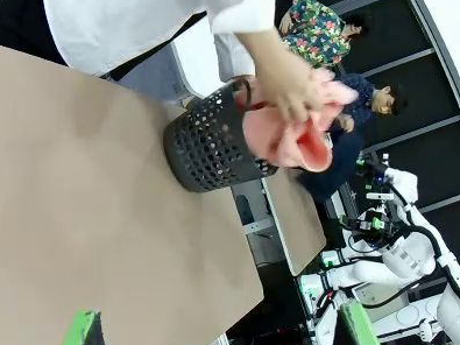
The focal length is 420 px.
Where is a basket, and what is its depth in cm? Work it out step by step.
Location: (207, 155)
Endpoints: (200, 99), (230, 185)
Apparent size = √((230 − 200)² + (185 − 99)²) = 91 px
Actual size ≈ 21.1 cm
Distance from the camera = focal length × actual size ÷ apparent size = 420 × 21.1 ÷ 91 = 97.4 cm
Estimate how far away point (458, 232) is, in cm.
436.0
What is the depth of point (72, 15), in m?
0.68
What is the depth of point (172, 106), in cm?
110.3
